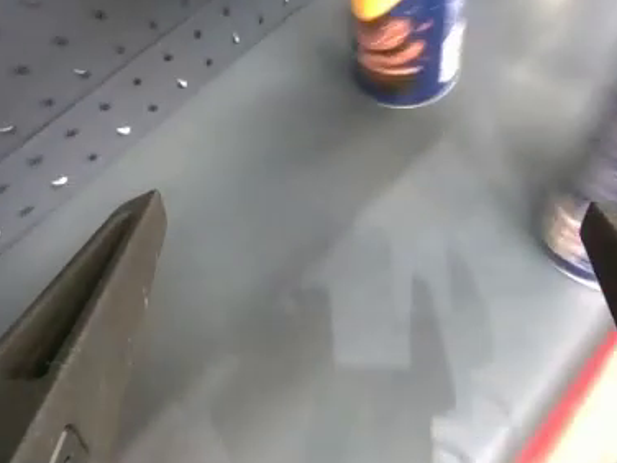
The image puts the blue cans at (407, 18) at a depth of 28.4cm.
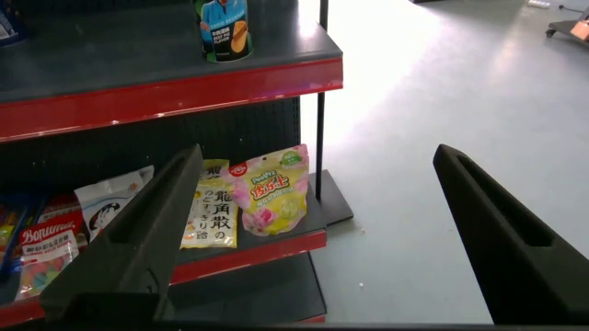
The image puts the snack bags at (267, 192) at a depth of 63.4cm.
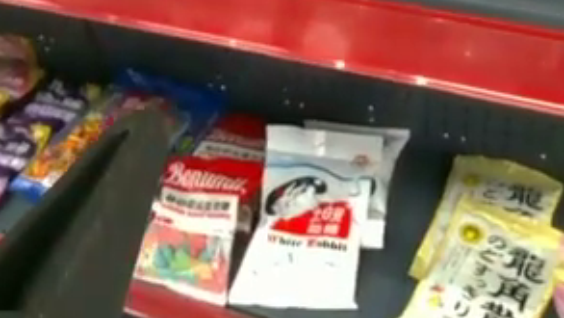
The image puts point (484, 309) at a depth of 63.6cm.
